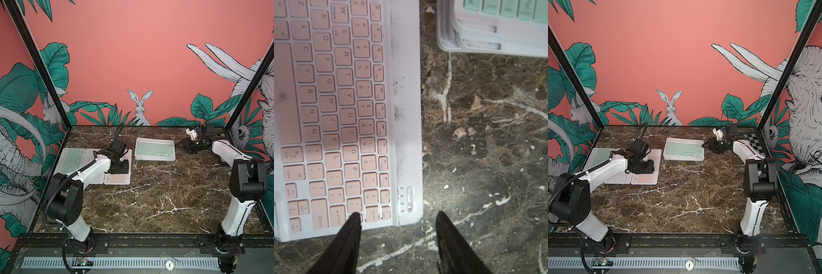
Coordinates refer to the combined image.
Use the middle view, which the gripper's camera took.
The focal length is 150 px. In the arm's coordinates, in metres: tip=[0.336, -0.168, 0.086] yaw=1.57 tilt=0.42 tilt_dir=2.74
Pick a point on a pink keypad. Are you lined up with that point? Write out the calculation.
Pink keypad: at (328, 107)
Where the gripper would land: (386, 178)
Error right in the image ~ -0.056 m
Error up in the image ~ 0.070 m
Image right, in the arm's axes = (cos(yaw), sin(yaw)) = (cos(1.57), sin(1.57)) = (0.001, 1.000)
Image up, in the arm's axes = (-sin(yaw), cos(yaw)) = (-1.000, 0.001)
Move = error right * image right + error up * image up = -0.056 * (0.001, 1.000) + 0.070 * (-1.000, 0.001) = (-0.070, -0.056) m
New position = tip + move = (0.336, -0.168) + (-0.070, -0.056) = (0.266, -0.224) m
Distance to move = sqrt((-0.070)**2 + (-0.056)**2) = 0.090 m
Lined up (within 0.02 m)? 0.090 >= 0.02, so no
